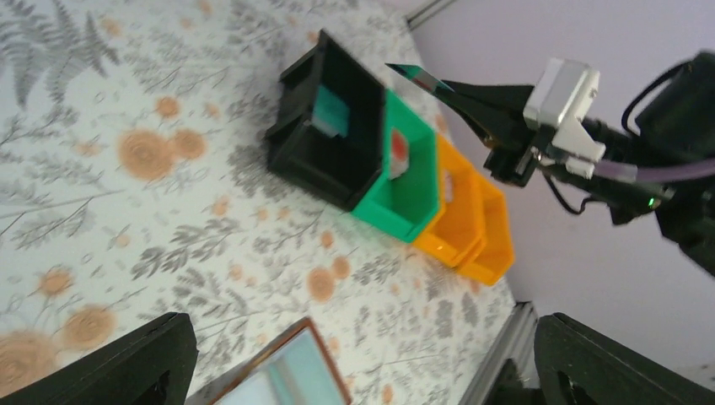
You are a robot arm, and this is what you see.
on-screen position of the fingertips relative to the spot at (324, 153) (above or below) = Below.
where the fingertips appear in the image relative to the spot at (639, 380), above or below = Above.
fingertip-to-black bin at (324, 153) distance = 0.402 m.
